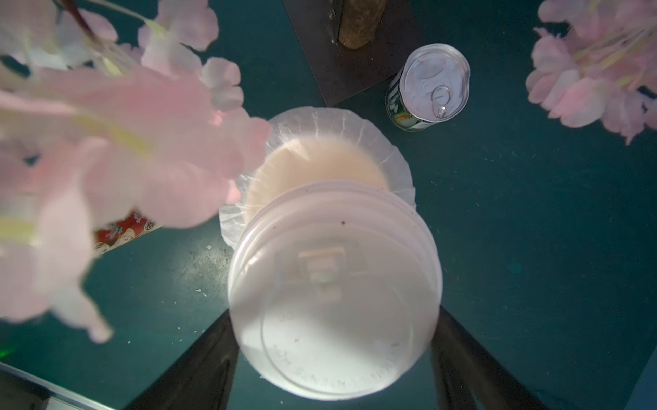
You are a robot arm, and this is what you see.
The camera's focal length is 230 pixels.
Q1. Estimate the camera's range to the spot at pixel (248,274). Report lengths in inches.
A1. Close to 3.4 in.

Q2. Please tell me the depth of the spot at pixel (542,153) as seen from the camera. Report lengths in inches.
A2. It's roughly 12.1 in from the lens.

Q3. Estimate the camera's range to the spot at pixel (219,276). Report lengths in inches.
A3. The camera is 12.5 in from the spot at pixel (219,276).

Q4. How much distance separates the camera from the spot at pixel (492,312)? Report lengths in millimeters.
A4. 324 mm.

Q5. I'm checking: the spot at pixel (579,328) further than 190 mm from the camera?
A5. Yep.

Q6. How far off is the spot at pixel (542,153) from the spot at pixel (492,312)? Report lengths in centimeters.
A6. ~21.4 cm

